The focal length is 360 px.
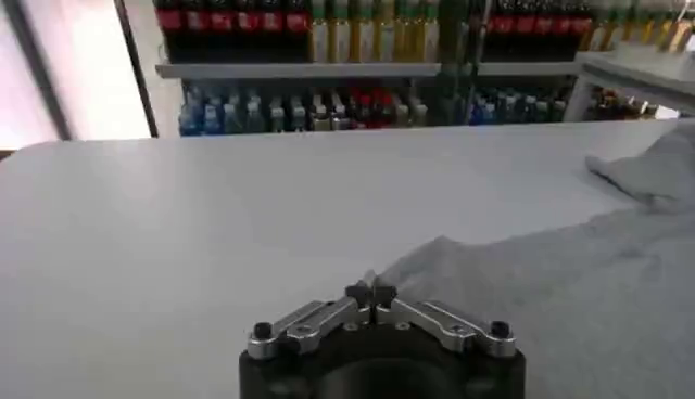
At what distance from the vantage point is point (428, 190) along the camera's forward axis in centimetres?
33.6

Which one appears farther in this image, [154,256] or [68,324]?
[154,256]

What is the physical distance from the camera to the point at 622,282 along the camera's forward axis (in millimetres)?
237

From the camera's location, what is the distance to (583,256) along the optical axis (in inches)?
10.16

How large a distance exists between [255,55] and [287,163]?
866 millimetres

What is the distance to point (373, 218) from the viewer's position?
293 mm

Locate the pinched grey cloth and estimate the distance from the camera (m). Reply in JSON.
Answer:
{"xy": [510, 271], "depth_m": 0.242}

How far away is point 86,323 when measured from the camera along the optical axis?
196 millimetres

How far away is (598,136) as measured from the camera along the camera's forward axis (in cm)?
47.6

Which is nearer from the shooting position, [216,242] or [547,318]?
[547,318]

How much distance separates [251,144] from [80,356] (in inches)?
10.74

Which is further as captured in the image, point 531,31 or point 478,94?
point 478,94

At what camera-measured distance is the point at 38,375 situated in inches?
6.68

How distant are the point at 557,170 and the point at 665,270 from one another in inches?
6.10

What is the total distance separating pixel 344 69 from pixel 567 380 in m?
1.093

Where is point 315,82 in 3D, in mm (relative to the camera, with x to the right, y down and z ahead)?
(-128, -468, 1379)

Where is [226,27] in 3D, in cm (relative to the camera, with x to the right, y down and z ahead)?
(-35.6, -51.6, 103.9)

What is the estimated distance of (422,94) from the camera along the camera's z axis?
1.365m
